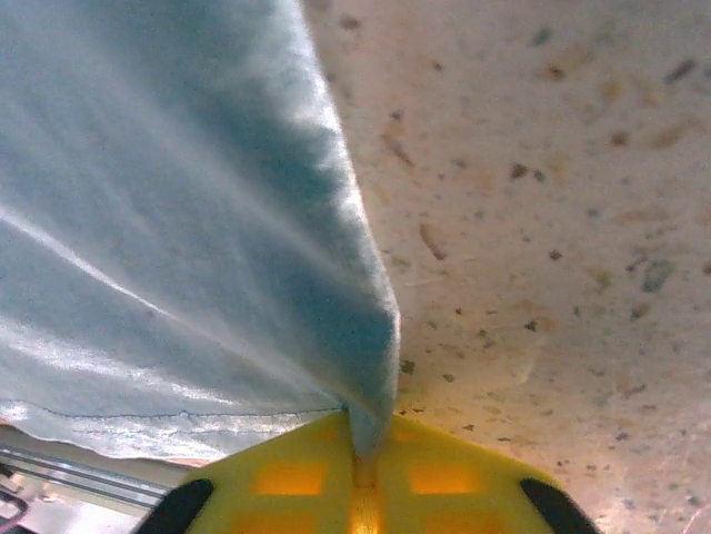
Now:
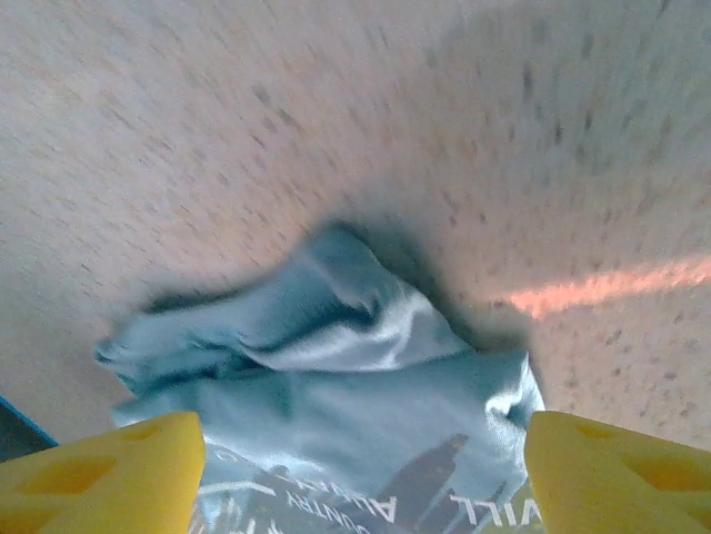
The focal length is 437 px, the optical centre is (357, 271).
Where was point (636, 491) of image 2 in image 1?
on the gripper
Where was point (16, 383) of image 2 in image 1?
out of view
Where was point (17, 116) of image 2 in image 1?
out of view
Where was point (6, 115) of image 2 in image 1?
out of view
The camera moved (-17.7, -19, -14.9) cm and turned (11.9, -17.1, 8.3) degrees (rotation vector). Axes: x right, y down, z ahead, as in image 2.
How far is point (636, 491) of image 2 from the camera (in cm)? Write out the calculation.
Match in image 1: it moves with the camera, so can't triangulate
Depth ≈ 6.0 cm
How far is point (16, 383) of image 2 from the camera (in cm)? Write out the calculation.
Match in image 1: out of view, so can't triangulate
Depth ≈ 45.8 cm
